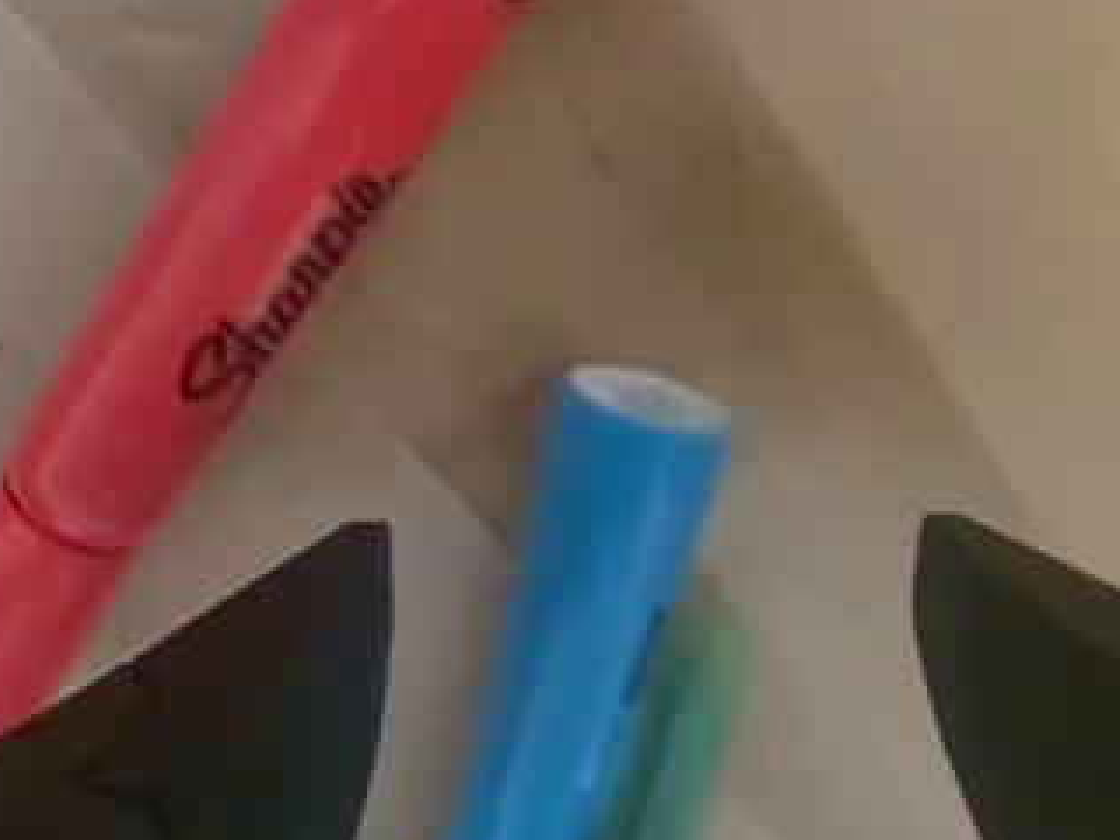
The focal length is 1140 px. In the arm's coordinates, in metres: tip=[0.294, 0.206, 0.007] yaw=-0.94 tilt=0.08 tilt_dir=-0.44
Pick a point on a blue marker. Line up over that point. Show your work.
Blue marker: at (572, 659)
Where the gripper would land: (659, 547)
Offset right in the image: about -0.009 m
Offset up in the image: about -0.013 m
Image right, in the arm's axes = (cos(yaw), sin(yaw)) = (cos(-0.94), sin(-0.94)) = (0.590, -0.808)
Image up, in the arm's axes = (-sin(yaw), cos(yaw)) = (0.808, 0.590)
Move = offset right * image right + offset up * image up = -0.009 * (0.590, -0.808) + (-0.013) * (0.808, 0.590) = (-0.016, 0.000) m
Goal = tip + move = (0.294, 0.206) + (-0.016, 0.000) = (0.278, 0.206) m
Length of the move = sqrt((-0.016)^2 + 0.000^2) = 0.016 m
Lined up before moving (within 0.02 m)? 0.016 < 0.02, so yes
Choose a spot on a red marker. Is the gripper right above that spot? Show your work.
Red marker: at (302, 243)
Where the gripper would land: (659, 547)
Offset right in the image: about -0.033 m
Offset up in the image: about 0.031 m
Image right, in the arm's axes = (cos(yaw), sin(yaw)) = (cos(-0.94), sin(-0.94)) = (0.590, -0.808)
Image up, in the arm's axes = (-sin(yaw), cos(yaw)) = (0.808, 0.590)
Move = offset right * image right + offset up * image up = -0.033 * (0.590, -0.808) + 0.031 * (0.808, 0.590) = (0.006, 0.045) m
Goal = tip + move = (0.294, 0.206) + (0.006, 0.045) = (0.300, 0.251) m
Length of the move = sqrt(0.006^2 + 0.045^2) = 0.045 m
Lined up (within 0.02 m)? 0.045 >= 0.02, so no
